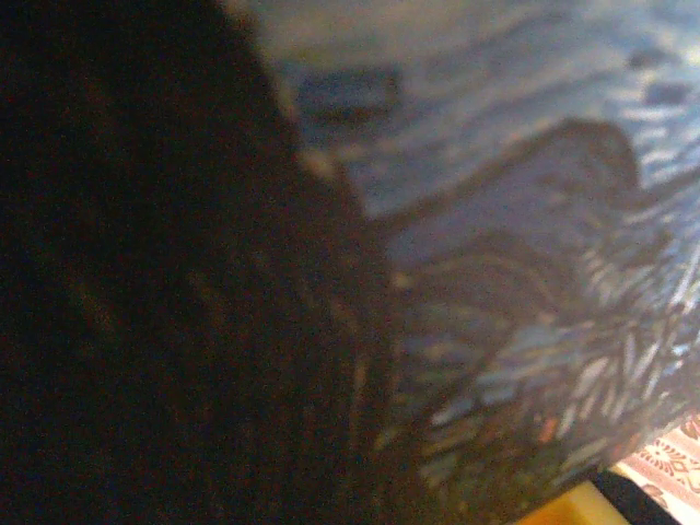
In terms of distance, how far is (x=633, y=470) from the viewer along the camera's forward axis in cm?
51.6

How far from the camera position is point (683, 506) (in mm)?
481
